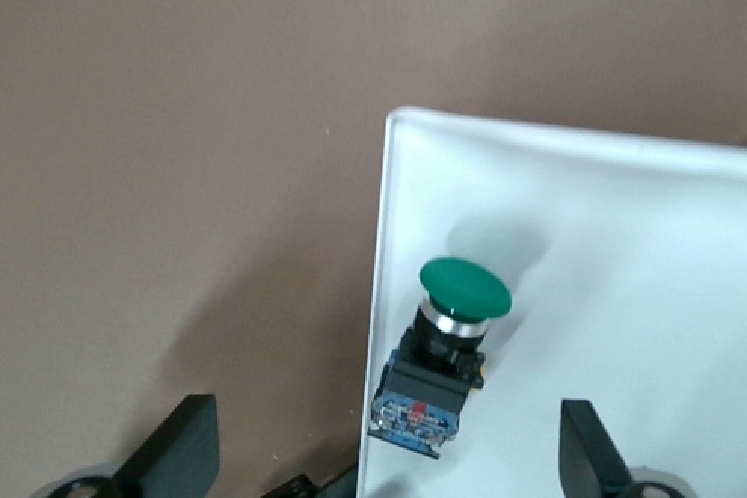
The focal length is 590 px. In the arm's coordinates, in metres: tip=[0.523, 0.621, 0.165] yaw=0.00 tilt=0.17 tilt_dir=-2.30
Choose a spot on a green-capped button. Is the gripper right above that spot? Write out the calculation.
Green-capped button: pixel (467, 293)
Where the gripper would land: (425, 304)
Gap right in the picture ≈ 0.017 m
Gap up in the picture ≈ 0.005 m
Picture right, in the arm's axes = (cos(yaw), sin(yaw)) = (cos(0.00), sin(0.00)) = (1.000, 0.000)
Picture up, in the arm's axes = (-sin(yaw), cos(yaw)) = (0.000, 1.000)
Move = gap right × picture right + gap up × picture up = 0.017 × (1.000, 0.000) + 0.005 × (0.000, 1.000) = (0.017, 0.005) m
New position = tip + move = (0.523, 0.621) + (0.017, 0.005) = (0.540, 0.626) m
Length of the move = √(0.017² + 0.005²) = 0.018 m
Lined up (within 0.02 m)? 0.018 < 0.02, so yes
